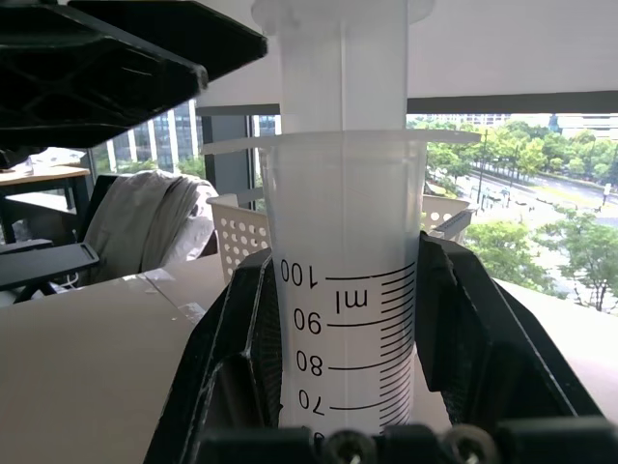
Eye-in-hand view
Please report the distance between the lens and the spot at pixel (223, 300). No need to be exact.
about 74 millimetres

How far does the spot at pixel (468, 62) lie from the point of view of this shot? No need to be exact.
about 582 millimetres

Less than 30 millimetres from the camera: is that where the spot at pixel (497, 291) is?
no

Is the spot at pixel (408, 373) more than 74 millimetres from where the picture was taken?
yes

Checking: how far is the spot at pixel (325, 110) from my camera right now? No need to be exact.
about 79 millimetres

